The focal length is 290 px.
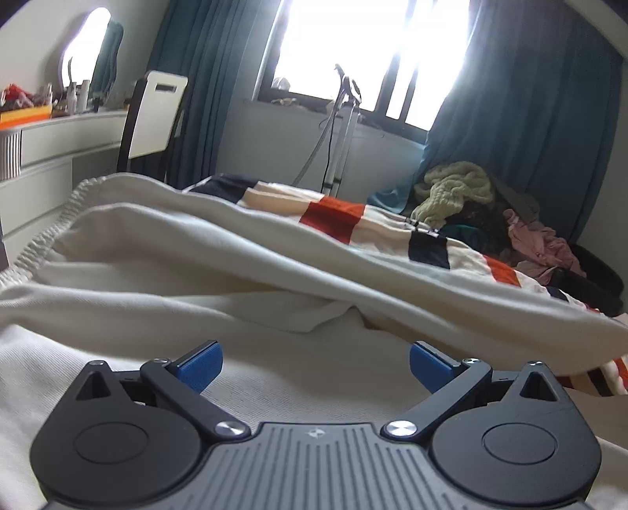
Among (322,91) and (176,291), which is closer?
(176,291)

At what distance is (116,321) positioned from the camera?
0.577 ft

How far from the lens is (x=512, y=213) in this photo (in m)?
1.248

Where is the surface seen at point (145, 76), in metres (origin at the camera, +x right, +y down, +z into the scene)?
(-0.637, -0.726, 0.756)

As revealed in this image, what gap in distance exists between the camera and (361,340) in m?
0.257

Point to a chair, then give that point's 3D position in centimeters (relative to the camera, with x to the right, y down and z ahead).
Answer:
(153, 122), at (-68.9, -63.6, 97.1)

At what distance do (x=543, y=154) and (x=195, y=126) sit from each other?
7.213 feet

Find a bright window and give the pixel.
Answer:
(373,51)

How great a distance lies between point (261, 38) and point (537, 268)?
6.501ft

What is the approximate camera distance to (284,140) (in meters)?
1.597

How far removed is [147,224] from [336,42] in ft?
6.123

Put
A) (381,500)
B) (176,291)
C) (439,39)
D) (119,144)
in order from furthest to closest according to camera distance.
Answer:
1. (439,39)
2. (119,144)
3. (176,291)
4. (381,500)

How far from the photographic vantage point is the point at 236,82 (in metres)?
1.460

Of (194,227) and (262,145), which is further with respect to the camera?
(262,145)

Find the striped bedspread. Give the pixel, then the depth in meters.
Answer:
(334, 220), 0.513 meters

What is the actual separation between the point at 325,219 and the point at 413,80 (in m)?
1.576

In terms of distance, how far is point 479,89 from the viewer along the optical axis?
125.0 centimetres

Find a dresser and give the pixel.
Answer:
[59,141]

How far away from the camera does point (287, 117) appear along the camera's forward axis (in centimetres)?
154.7

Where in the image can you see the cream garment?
(243, 275)

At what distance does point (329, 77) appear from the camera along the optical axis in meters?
1.540

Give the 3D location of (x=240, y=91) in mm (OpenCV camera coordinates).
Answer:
(-469, -1102, 1489)
